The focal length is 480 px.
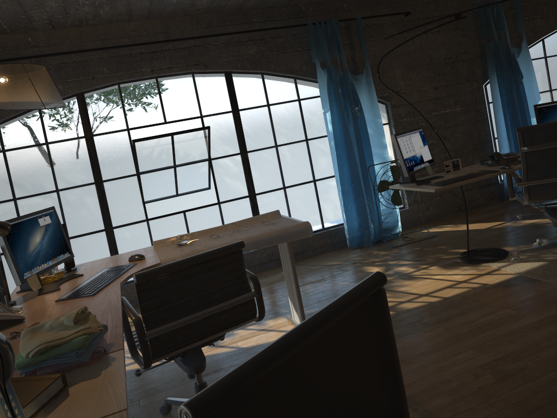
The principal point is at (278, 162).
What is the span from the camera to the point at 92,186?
17.9 m

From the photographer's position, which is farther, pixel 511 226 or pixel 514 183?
pixel 514 183

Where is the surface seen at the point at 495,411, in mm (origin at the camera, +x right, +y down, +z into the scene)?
(892, 1021, 1972)

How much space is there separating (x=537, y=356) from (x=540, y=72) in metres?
7.78

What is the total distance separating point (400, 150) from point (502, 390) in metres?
1.66

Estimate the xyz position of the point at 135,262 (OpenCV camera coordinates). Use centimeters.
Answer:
(-79, 55, 267)

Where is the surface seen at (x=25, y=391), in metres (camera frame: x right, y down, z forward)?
(-0.63, 0.57, 1.19)

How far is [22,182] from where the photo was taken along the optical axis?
18602 mm

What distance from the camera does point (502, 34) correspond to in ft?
18.6

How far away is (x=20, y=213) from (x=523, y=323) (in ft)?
61.7

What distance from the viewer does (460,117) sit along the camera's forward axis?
545cm

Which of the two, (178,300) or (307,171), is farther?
(307,171)

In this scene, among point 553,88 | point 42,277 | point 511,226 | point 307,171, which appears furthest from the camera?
point 307,171

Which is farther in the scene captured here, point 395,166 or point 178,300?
point 395,166

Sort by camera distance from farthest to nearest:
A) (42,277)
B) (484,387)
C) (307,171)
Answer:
(307,171) → (42,277) → (484,387)

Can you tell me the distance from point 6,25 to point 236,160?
13.0 metres

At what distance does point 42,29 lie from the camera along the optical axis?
402 centimetres

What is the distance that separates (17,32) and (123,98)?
22.8m

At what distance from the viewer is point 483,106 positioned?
5563 millimetres

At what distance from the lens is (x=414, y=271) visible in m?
3.82

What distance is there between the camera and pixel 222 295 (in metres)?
2.07

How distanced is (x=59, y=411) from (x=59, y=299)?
1.11 meters

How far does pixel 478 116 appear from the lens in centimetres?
554
